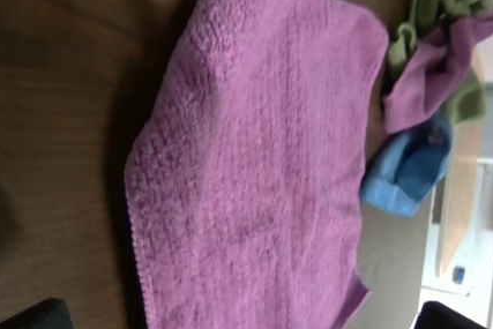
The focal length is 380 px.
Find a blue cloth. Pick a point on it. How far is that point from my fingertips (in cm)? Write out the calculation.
Where the fingertips would meet: pixel (235, 319), depth ≈ 9.5 cm
Blue cloth: pixel (410, 167), depth ≈ 46.8 cm
Forward = object depth − fingertip depth = 46.8 − 9.5 = 37.3 cm
Right of the fingertips ≈ 21.5 cm
Down from the fingertips ≈ -5.8 cm
Straight-line distance = √(forward² + right² + down²) = √(37.3² + 21.5² + (-5.8)²) = 43.4 cm
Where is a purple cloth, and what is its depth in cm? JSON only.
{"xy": [438, 67], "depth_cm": 46.0}
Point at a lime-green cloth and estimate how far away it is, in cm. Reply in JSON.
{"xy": [448, 0], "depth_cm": 47.2}
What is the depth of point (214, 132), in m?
0.17
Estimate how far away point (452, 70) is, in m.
0.45
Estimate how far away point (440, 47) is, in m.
0.46
